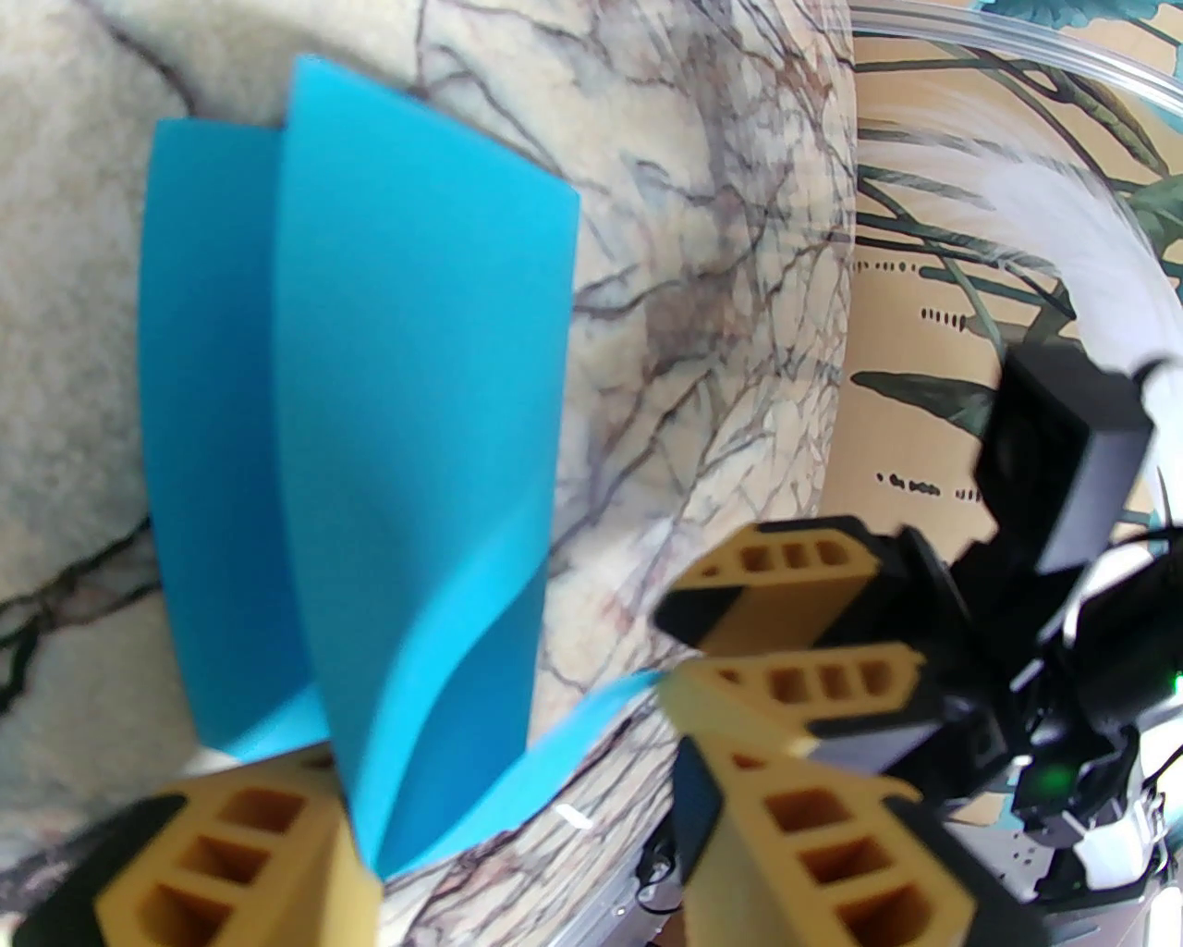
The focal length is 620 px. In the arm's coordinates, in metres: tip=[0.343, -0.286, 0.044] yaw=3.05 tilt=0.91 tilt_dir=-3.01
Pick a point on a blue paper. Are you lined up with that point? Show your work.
Blue paper: pixel (211, 182)
Spot straight below the gripper: (354, 655)
Gap right in the picture ≈ -0.023 m
Gap up in the picture ≈ 0.085 m
Picture right, in the arm's axes = (cos(yaw), sin(yaw)) = (cos(3.05), sin(3.05)) = (-0.996, 0.091)
Picture up, in the arm's axes = (-sin(yaw), cos(yaw)) = (-0.091, -0.996)
Move = gap right × picture right + gap up × picture up = -0.023 × (-0.996, 0.091) + 0.085 × (-0.091, -0.996) = (0.015, -0.087) m
New position = tip + move = (0.343, -0.286) + (0.015, -0.087) = (0.358, -0.373) m
Length of the move = √(0.015² + (-0.087)²) = 0.088 m
Lined up (within 0.02 m)? 0.088 ≥ 0.02, so no
